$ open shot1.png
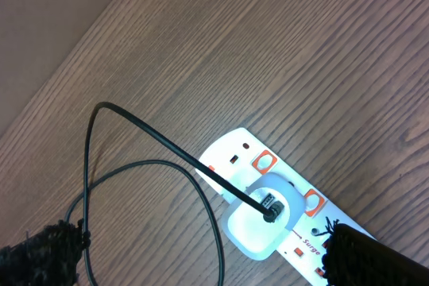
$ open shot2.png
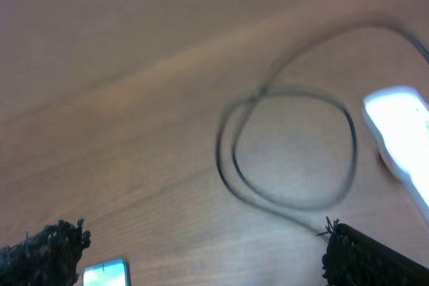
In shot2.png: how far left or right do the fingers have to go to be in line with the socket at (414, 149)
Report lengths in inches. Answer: right 8.7 inches
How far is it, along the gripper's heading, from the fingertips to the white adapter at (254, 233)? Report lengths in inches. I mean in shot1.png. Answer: 3.4 inches
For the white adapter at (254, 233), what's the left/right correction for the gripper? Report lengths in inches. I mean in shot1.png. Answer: right 1.5 inches
